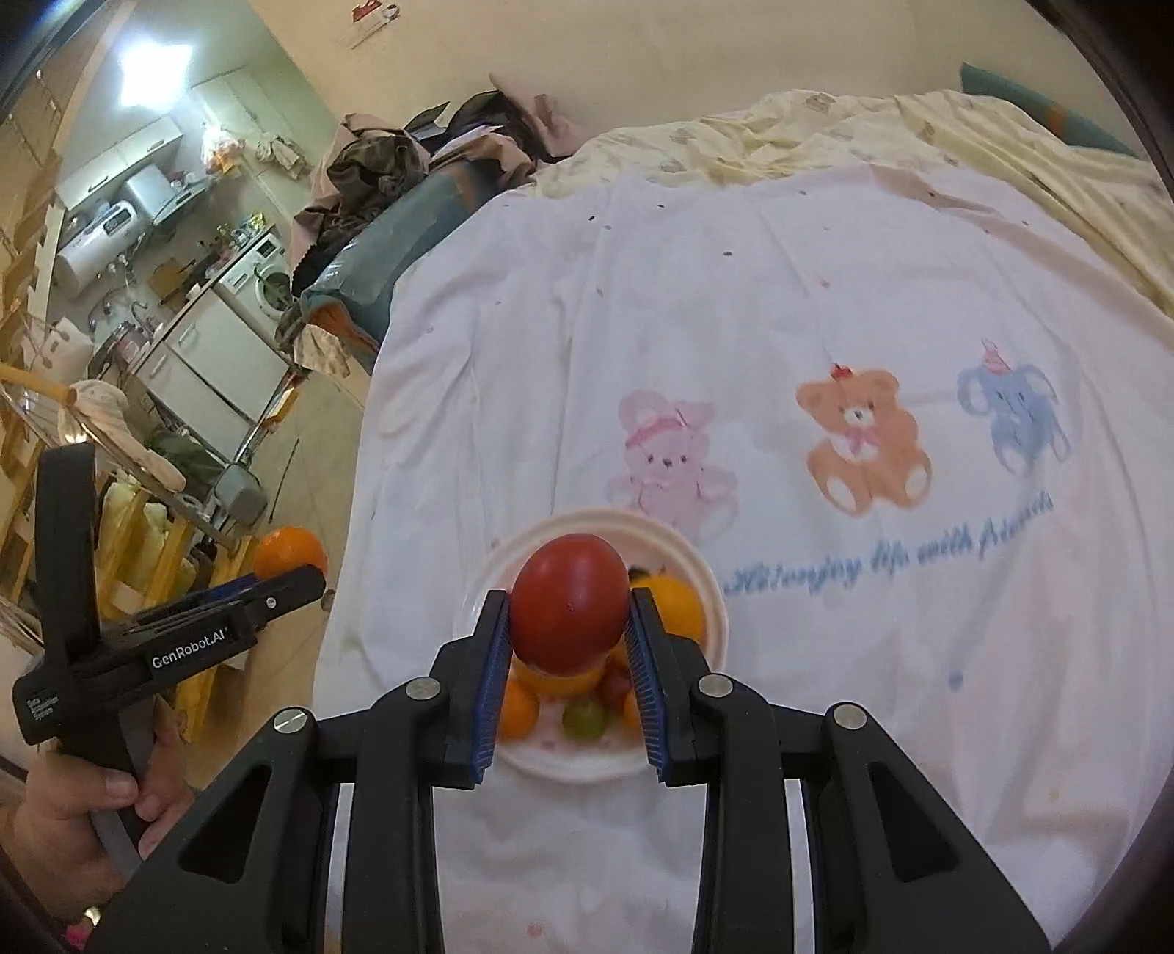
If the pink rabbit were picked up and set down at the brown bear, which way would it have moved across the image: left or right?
right
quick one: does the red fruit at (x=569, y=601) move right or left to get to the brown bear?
right
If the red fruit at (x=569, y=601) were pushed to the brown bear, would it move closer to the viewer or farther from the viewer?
farther
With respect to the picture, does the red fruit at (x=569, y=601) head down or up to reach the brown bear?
up
